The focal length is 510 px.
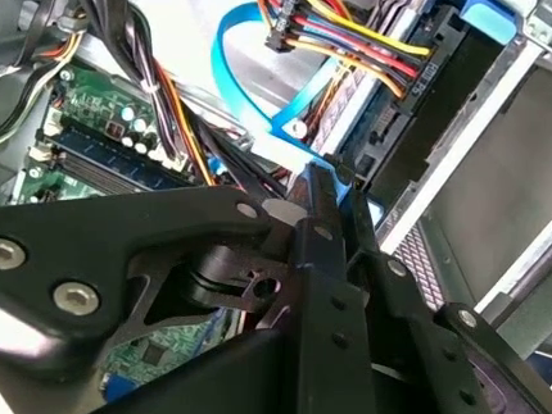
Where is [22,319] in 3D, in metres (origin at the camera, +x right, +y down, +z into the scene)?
(-0.032, 0.014, 0.064)

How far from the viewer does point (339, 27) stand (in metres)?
0.16

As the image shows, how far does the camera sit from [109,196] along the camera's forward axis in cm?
9.5

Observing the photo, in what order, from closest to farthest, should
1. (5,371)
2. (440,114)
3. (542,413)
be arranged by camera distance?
1. (5,371)
2. (542,413)
3. (440,114)

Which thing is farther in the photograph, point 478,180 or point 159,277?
point 478,180

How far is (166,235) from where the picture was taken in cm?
9.3

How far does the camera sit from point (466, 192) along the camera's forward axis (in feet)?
0.98

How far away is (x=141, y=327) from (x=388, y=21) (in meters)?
0.16

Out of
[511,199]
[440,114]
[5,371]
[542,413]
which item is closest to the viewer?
[5,371]

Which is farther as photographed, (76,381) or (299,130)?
(299,130)

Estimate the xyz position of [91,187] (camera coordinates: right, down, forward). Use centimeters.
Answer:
(-12.4, -1.3, 34.8)

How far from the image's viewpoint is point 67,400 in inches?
2.65

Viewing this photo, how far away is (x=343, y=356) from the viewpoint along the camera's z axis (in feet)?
0.26

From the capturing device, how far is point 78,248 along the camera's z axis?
79 millimetres

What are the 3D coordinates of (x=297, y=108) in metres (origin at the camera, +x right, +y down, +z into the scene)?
(0.012, -0.052, 0.275)

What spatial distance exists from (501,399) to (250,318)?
2.21 inches

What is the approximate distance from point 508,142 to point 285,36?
0.537 feet

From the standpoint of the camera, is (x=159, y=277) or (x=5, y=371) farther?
(x=159, y=277)

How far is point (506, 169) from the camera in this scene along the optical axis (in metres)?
0.26

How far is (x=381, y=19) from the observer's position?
0.727 feet

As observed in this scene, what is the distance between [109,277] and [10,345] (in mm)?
16

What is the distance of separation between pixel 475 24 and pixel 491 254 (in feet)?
0.41
